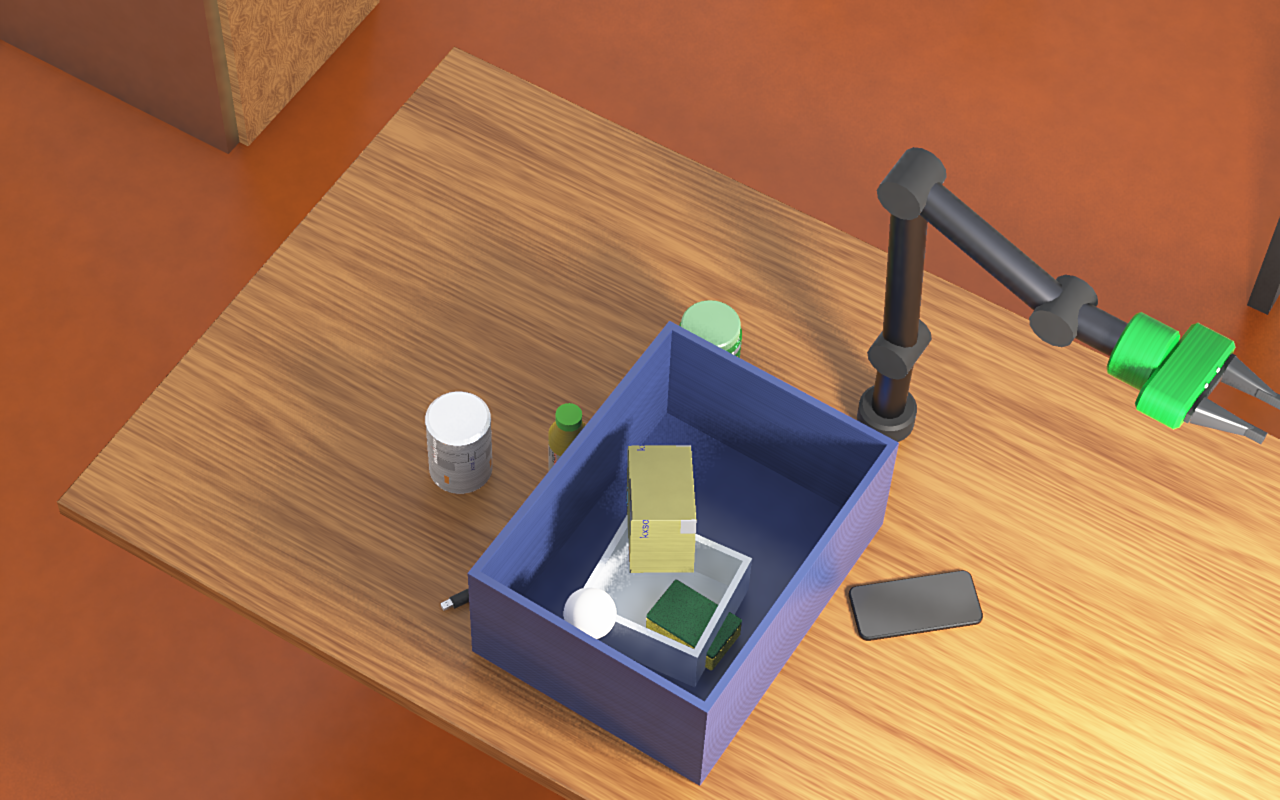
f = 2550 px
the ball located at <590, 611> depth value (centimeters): 275
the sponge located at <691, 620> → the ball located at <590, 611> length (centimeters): 14
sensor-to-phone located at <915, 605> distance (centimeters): 289
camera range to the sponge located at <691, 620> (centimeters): 283
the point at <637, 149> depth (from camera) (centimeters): 327
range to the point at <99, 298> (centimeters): 396
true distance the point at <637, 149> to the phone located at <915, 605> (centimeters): 74
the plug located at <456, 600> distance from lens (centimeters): 287
